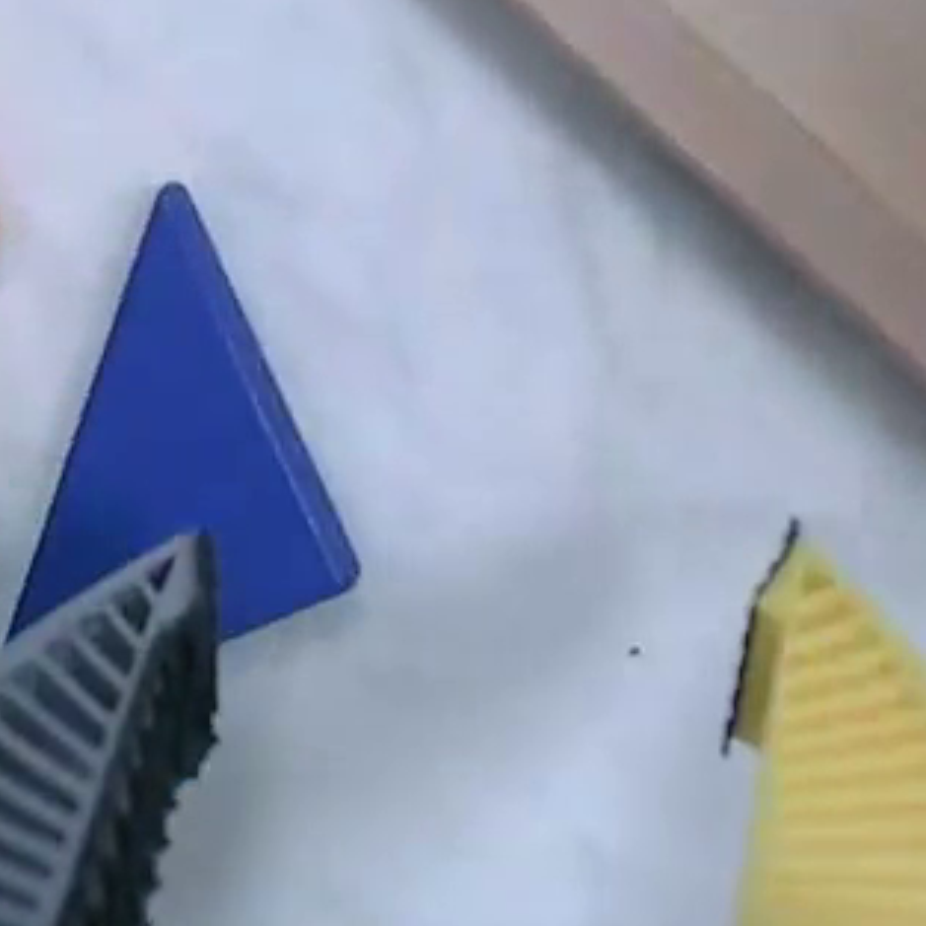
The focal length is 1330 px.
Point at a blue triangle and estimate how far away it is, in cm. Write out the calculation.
Position in the image: (187, 433)
Edge pixels: (84, 408), (328, 491)
Size in pixels = √((328 − 84)² + (491 − 408)²) = 258 px
Actual size ≈ 2.8 cm
Depth = focal length × actual size ÷ size in pixels = 1330 × 2.8 ÷ 258 = 14.4 cm
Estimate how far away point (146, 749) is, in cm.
10.2
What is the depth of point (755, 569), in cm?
14.0
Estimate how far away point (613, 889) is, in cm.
14.7
